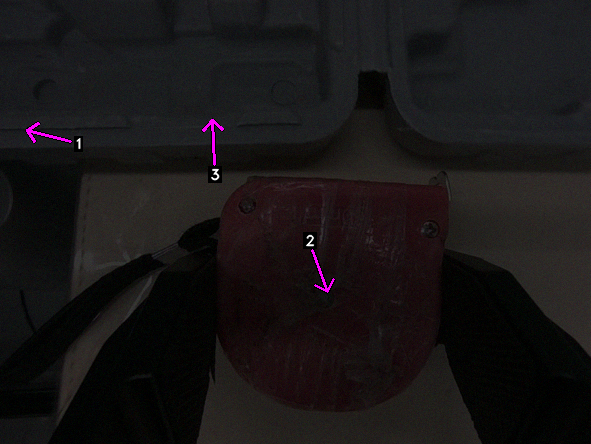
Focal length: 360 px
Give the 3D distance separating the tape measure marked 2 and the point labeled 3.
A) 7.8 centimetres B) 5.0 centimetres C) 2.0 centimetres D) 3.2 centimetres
B) 5.0 centimetres

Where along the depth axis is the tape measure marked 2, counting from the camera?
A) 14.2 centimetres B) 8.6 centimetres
B) 8.6 centimetres

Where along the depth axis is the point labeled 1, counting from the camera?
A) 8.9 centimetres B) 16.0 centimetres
A) 8.9 centimetres

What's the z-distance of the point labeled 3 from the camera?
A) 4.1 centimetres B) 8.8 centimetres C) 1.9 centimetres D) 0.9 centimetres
B) 8.8 centimetres

